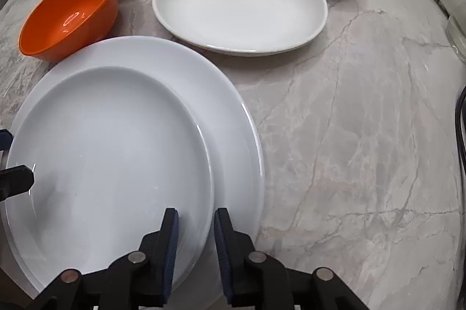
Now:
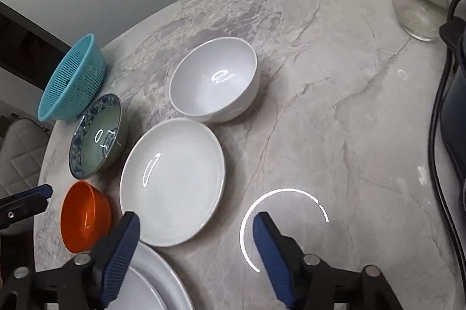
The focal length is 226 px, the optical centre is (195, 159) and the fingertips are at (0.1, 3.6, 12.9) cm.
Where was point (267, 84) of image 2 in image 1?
out of view
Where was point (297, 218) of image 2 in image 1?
[376, 94]
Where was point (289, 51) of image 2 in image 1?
out of view
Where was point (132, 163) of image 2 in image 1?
out of view
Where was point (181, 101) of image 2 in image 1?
out of view
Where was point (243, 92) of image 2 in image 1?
out of view
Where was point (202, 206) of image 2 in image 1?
[278, 37]
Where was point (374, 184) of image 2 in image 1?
[427, 106]
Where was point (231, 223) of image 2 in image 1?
[309, 68]
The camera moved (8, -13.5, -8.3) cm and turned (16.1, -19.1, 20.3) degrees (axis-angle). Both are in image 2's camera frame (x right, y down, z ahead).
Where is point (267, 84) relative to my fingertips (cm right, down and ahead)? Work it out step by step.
Same point in image 1: out of view, so can't triangulate
Depth by eye ≈ 25.0 cm
Right of the camera ≈ 8.6 cm
Down from the camera ≈ -8.9 cm
From the fingertips = (right, down, depth) − fingertips = (8.6, -8.9, 25.0) − (0.1, 3.6, 12.9) = (8.5, -12.5, 12.1) cm
Between the fingers? no
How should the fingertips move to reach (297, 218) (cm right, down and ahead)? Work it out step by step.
Same point in image 1: (376, 94)
Lens distortion: too large to triangulate
Depth by eye ≈ 18.8 cm
Right of the camera ≈ 9.4 cm
Down from the camera ≈ 5.4 cm
From the fingertips = (right, down, depth) − fingertips = (9.4, 5.4, 18.8) − (0.1, 3.6, 12.9) = (9.3, 1.8, 5.9) cm
Between the fingers? no
